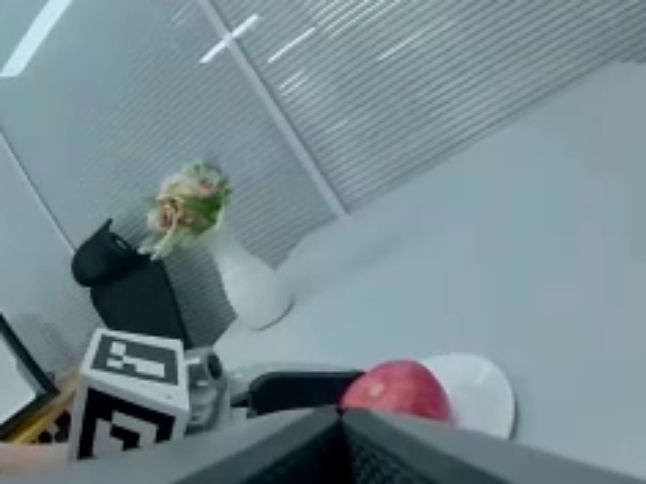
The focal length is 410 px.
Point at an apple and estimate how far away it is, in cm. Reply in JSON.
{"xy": [401, 389], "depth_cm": 25.7}
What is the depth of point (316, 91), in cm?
112.1
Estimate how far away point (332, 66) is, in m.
1.09
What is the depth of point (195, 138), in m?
1.24
